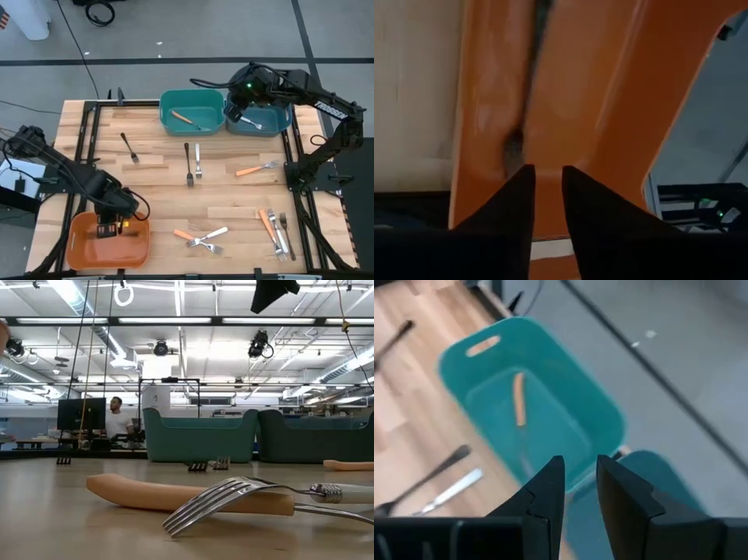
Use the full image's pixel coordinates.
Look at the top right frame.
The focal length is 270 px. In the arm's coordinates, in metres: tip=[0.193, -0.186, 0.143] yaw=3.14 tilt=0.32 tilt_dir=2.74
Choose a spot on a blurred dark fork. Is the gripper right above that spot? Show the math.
Blurred dark fork: at (538, 30)
Going straight down, the gripper lands at: (487, 78)
Error right in the picture ~ 0.048 m
Error up in the picture ~ 0.039 m
Picture right, in the arm's axes = (cos(yaw), sin(yaw)) = (cos(3.14), sin(3.14)) = (-1.000, 0.002)
Picture up, in the arm's axes = (-sin(yaw), cos(yaw)) = (-0.002, -1.000)
Move = error right * picture right + error up * picture up = 0.048 * (-1.000, 0.002) + 0.039 * (-0.002, -1.000) = (-0.048, -0.039) m
Goal = tip + move = (0.193, -0.186) + (-0.048, -0.039) = (0.145, -0.225) m
Distance to move = sqrt((-0.048)**2 + (-0.039)**2) = 0.062 m
Lined up (within 0.02 m)? 0.062 >= 0.02, so no
